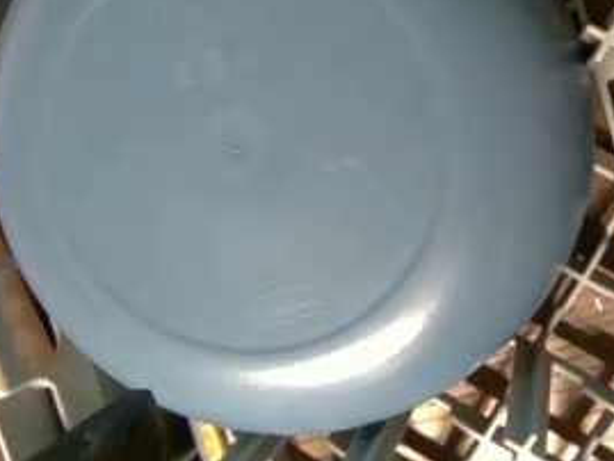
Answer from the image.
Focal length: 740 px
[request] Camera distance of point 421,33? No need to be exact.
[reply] 7 inches
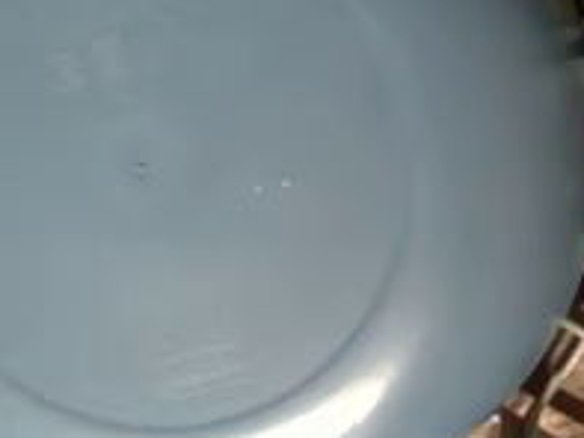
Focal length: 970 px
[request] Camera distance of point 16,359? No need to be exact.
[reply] 9 inches
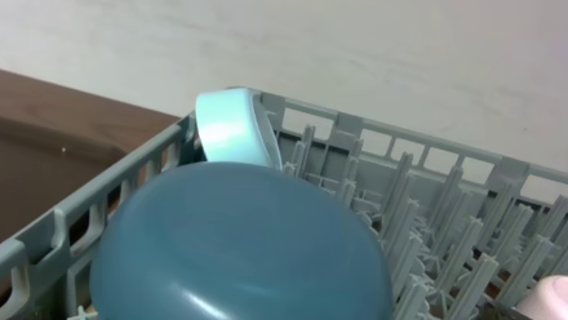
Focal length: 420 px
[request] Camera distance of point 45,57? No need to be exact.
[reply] 26 inches
